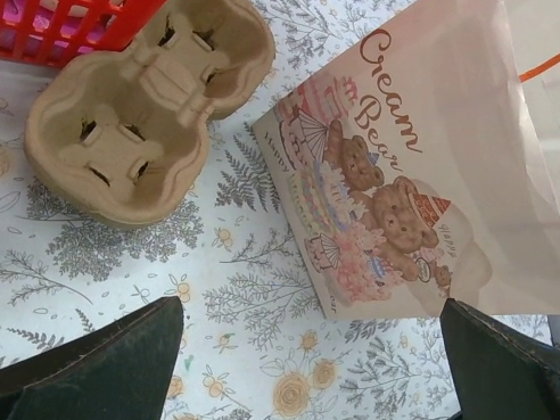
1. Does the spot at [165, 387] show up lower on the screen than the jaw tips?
yes
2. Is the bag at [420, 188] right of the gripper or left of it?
right
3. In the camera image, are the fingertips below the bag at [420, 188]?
yes
